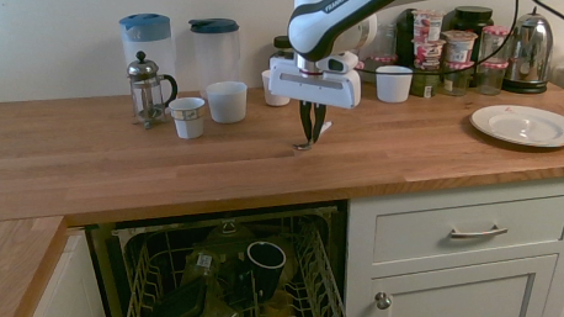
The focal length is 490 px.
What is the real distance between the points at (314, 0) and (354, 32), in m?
0.11
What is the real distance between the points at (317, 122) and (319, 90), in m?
0.08
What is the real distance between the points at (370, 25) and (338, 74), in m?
0.13
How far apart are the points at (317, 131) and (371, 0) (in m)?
0.39
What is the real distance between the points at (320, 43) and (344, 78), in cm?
16.5
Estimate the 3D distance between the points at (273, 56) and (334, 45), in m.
0.24
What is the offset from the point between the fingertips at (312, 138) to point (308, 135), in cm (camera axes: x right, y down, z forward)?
-0.8, -0.8, -1.2
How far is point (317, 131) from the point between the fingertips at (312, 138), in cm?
3.2
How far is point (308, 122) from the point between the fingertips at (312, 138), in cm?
4.4
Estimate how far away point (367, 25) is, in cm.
88.8
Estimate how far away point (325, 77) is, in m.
1.00
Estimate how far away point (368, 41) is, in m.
0.92
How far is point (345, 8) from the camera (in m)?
0.78
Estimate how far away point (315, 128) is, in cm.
107.3
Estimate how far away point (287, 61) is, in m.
1.04
